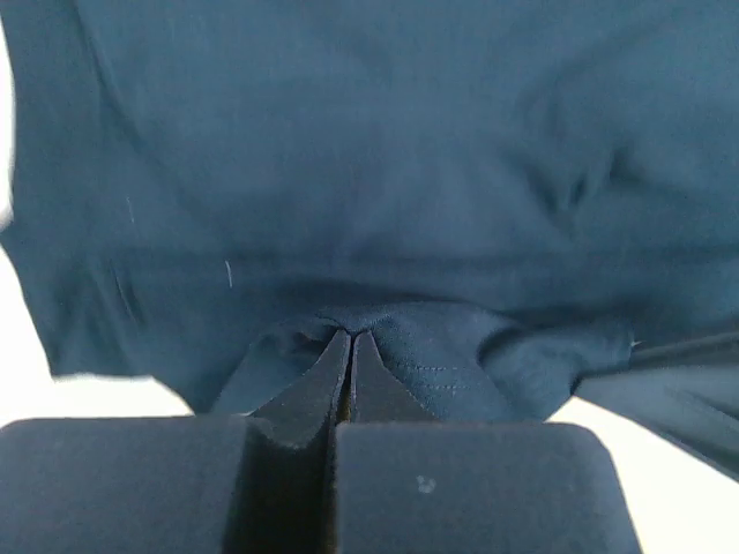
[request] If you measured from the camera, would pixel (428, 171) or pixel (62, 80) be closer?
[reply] Between pixel (62, 80) and pixel (428, 171), the nearer to the camera turns out to be pixel (62, 80).
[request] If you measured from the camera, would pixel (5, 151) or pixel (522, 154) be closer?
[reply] Between pixel (522, 154) and pixel (5, 151), the nearer to the camera turns out to be pixel (5, 151).
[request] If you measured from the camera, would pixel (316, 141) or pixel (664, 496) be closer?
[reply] Between pixel (664, 496) and pixel (316, 141), the nearer to the camera turns out to be pixel (316, 141).
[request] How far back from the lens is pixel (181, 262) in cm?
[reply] The camera is separated from pixel (181, 262) by 20.3 cm.
